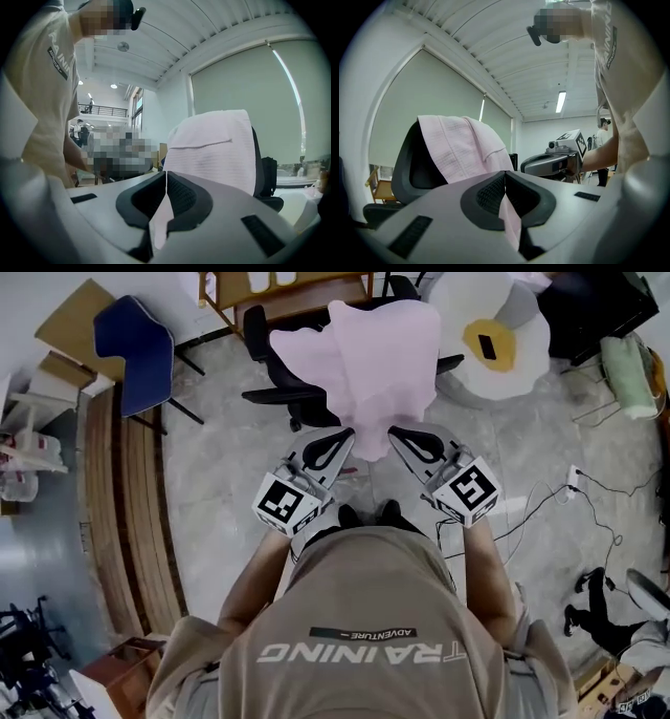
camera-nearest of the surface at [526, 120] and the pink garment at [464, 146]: the pink garment at [464, 146]
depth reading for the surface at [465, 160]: 12.4 centimetres
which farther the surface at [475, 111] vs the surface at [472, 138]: the surface at [475, 111]
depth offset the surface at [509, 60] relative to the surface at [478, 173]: 118.7 centimetres
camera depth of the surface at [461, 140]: 13.6 centimetres
